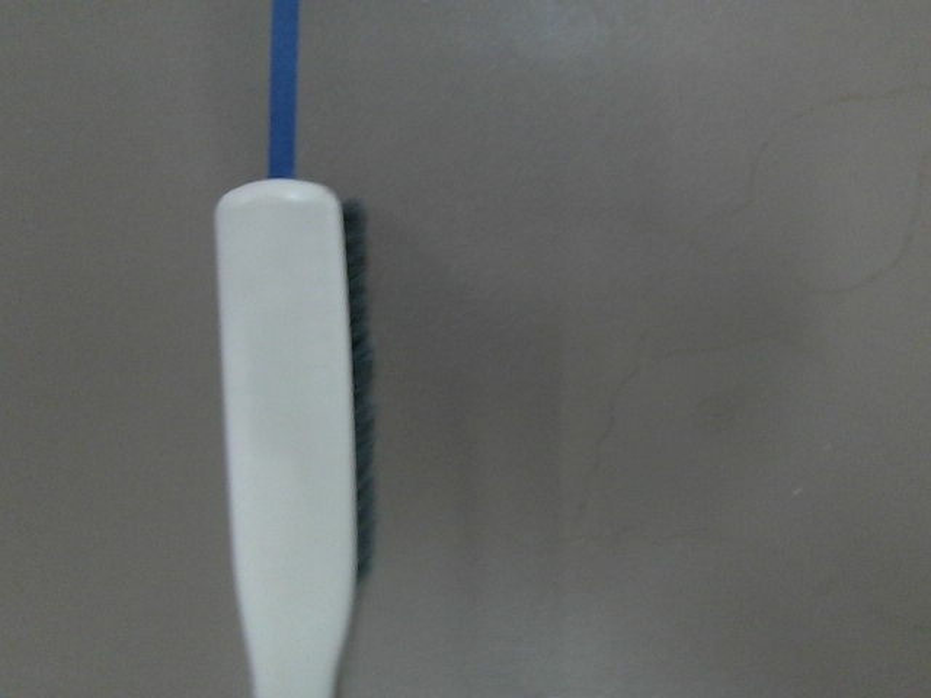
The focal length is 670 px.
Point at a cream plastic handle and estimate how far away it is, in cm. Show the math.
Position in the image: (280, 226)
Opposite edges: (227, 441), (352, 436)
Size in the image = sqrt((352 - 227)^2 + (441 - 436)^2) = 125 px
Actual size: about 4.5 cm
Distance = focal length * actual size / size in the image = 670 * 4.5 / 125 = 24.1 cm
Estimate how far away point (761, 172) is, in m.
0.24
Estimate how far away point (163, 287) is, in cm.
25.5
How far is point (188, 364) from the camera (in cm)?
25.7
